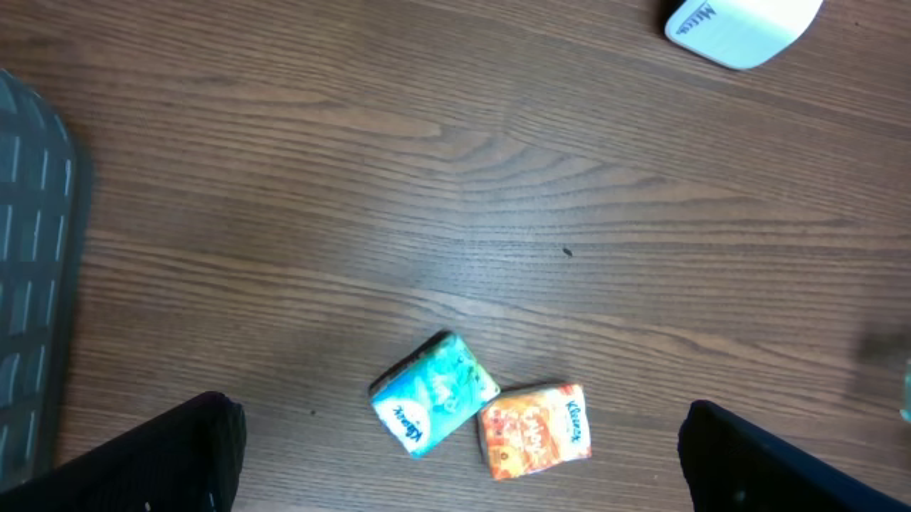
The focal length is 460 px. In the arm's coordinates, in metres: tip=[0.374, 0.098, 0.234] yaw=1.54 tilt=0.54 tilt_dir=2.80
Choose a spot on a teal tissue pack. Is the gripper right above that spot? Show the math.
Teal tissue pack: at (437, 390)
Going straight down, the gripper lands at: (394, 321)
Gap right in the image ≈ 0.028 m
Gap up in the image ≈ -0.043 m
Image right, in the arm's axes = (cos(yaw), sin(yaw)) = (cos(1.54), sin(1.54)) = (0.031, 1.000)
Image up, in the arm's axes = (-sin(yaw), cos(yaw)) = (-1.000, 0.031)
Move = gap right × image right + gap up × image up = 0.028 × (0.031, 1.000) + (-0.043) × (-1.000, 0.031) = (0.044, 0.027) m
New position = tip + move = (0.374, 0.098) + (0.044, 0.027) = (0.418, 0.125) m
Length of the move = √(0.044² + 0.027²) = 0.052 m
Lined up (within 0.02 m)? 0.052 ≥ 0.02, so no
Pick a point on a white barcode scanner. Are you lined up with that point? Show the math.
White barcode scanner: at (735, 30)
Going straight down, the gripper lands at: (394, 321)
Gap right in the image ≈ 0.246 m
Gap up in the image ≈ 0.221 m
Image right, in the arm's axes = (cos(yaw), sin(yaw)) = (cos(1.54), sin(1.54)) = (0.031, 1.000)
Image up, in the arm's axes = (-sin(yaw), cos(yaw)) = (-1.000, 0.031)
Move = gap right × image right + gap up × image up = 0.246 × (0.031, 1.000) + 0.221 × (-1.000, 0.031) = (-0.213, 0.253) m
New position = tip + move = (0.374, 0.098) + (-0.213, 0.253) = (0.161, 0.351) m
Length of the move = √((-0.213)² + 0.253²) = 0.331 m
Lined up (within 0.02 m)? 0.331 ≥ 0.02, so no
